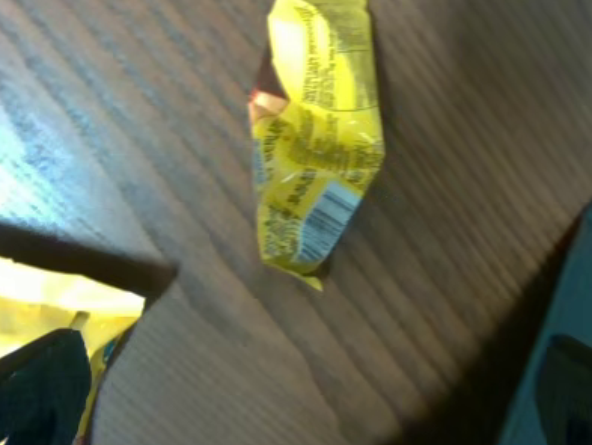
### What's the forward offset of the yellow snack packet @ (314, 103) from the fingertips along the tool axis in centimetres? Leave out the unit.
8.4

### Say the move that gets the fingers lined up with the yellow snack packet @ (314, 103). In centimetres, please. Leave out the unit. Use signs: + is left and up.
(-0.2, +2.6)

